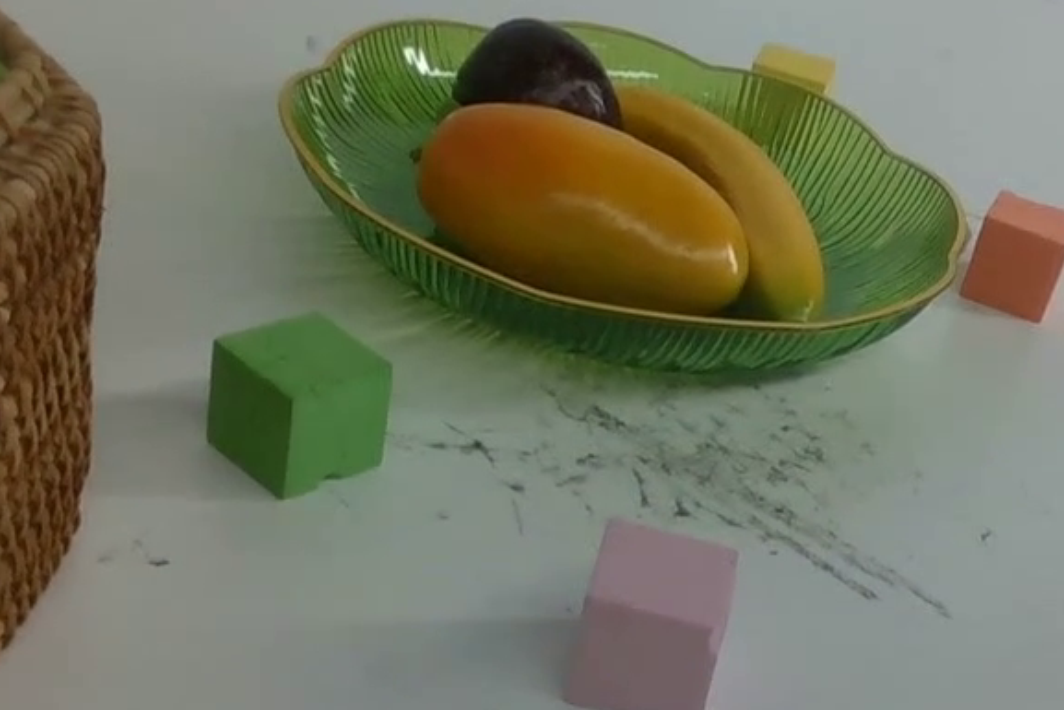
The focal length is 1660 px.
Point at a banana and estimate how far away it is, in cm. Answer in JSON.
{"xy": [744, 187], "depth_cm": 59.3}
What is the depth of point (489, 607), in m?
0.450
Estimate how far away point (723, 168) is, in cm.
60.1
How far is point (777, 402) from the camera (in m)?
0.581
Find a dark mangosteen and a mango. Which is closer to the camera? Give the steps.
Dark mangosteen: pixel (533, 71), depth ≈ 60.6 cm
Mango: pixel (579, 205), depth ≈ 54.8 cm
Comparison: 54.8 < 60.6
Answer: mango
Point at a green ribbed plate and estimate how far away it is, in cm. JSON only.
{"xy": [884, 220], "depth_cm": 65.6}
